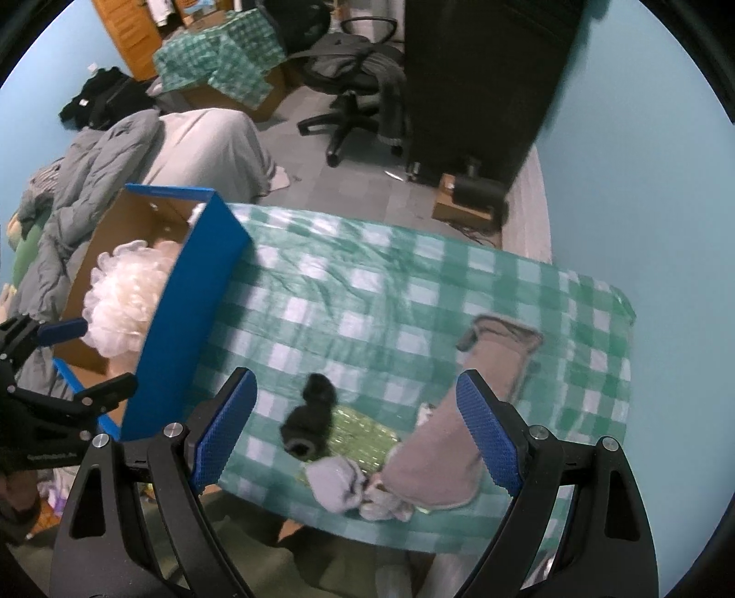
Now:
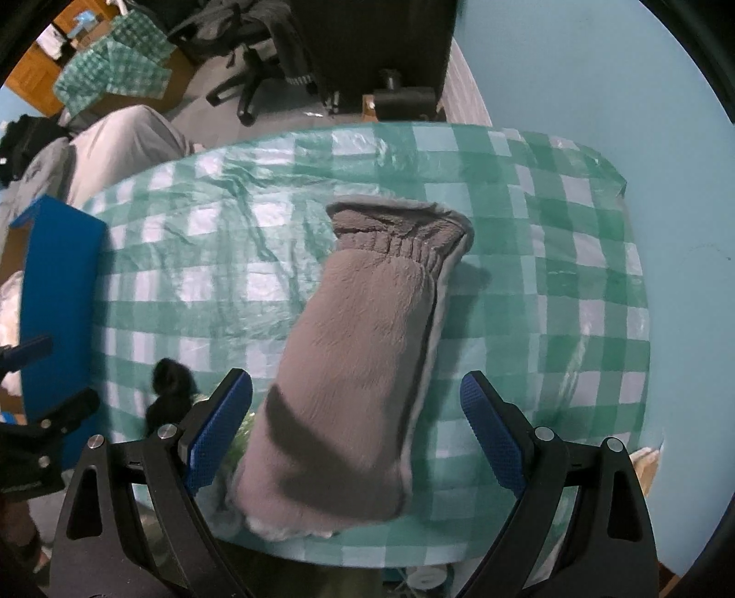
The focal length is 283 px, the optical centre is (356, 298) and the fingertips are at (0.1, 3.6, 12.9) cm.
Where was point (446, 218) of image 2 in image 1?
[537, 337]
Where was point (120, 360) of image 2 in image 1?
[250, 361]
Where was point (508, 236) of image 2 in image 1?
[554, 345]
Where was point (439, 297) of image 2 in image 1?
[522, 376]
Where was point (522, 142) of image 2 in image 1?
[577, 283]
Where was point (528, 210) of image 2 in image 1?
[569, 330]
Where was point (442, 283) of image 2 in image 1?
[524, 368]
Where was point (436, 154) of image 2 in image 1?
[528, 283]
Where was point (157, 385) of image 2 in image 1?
[307, 392]
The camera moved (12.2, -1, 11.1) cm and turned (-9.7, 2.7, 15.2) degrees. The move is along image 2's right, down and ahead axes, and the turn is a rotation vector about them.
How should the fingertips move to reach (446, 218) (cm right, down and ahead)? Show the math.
Same point in image 1: (537, 337)
Lens distortion: too large to triangulate
Depth ≈ 13.9 cm
Right of the camera ≈ 4.7 cm
Down from the camera ≈ -4.2 cm
From the fingertips = (right, down, depth) - fingertips = (4.7, -4.2, 13.9) - (0.1, 3.6, 12.9) = (4.6, -7.8, 1.0) cm
Is that point where the fingertips would close? no
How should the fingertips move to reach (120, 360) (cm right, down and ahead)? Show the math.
Same point in image 1: (250, 361)
Lens distortion: too large to triangulate
Depth ≈ 21.7 cm
Right of the camera ≈ -24.9 cm
Down from the camera ≈ 6.5 cm
From the fingertips = (right, down, depth) - fingertips = (-24.9, 6.5, 21.7) - (0.1, 3.6, 12.9) = (-25.0, 2.9, 8.8) cm
Is that point where the fingertips would close? no
